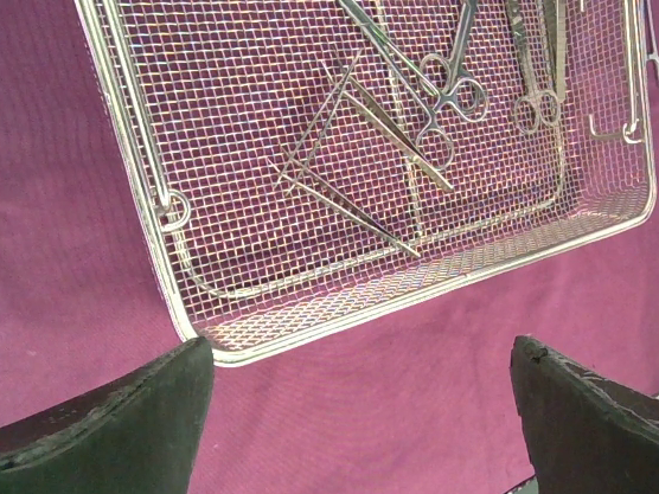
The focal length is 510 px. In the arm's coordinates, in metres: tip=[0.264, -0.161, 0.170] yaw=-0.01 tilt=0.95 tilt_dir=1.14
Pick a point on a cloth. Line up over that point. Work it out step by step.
Cloth: at (362, 447)
Going straight down, the gripper lands at: (224, 307)
Offset right in the picture ≈ 0.092 m
Offset up in the picture ≈ -0.100 m
Picture right, in the arm's axes = (cos(yaw), sin(yaw)) = (cos(-0.01), sin(-0.01)) = (1.000, -0.010)
Picture up, in the arm's axes = (-sin(yaw), cos(yaw)) = (0.010, 1.000)
Move = offset right × picture right + offset up × picture up = 0.092 × (1.000, -0.010) + (-0.100) × (0.010, 1.000) = (0.091, -0.101) m
Goal = tip + move = (0.264, -0.161) + (0.091, -0.101) = (0.355, -0.262) m
Distance to move = √(0.091² + (-0.101)²) = 0.136 m
Already lined up (within 0.02 m)? 0.136 ≥ 0.02, so no
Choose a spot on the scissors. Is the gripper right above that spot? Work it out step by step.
Scissors: at (459, 83)
Going straight down, the gripper lands at: (224, 307)
Offset right in the picture ≈ 0.162 m
Offset up in the picture ≈ 0.149 m
Picture right, in the arm's axes = (cos(yaw), sin(yaw)) = (cos(-0.01), sin(-0.01)) = (1.000, -0.010)
Picture up, in the arm's axes = (-sin(yaw), cos(yaw)) = (0.010, 1.000)
Move = offset right × picture right + offset up × picture up = 0.162 × (1.000, -0.010) + 0.149 × (0.010, 1.000) = (0.163, 0.147) m
Goal = tip + move = (0.264, -0.161) + (0.163, 0.147) = (0.427, -0.014) m
Distance to move = √(0.163² + 0.147²) = 0.219 m
Lined up (within 0.02 m)? 0.219 ≥ 0.02, so no
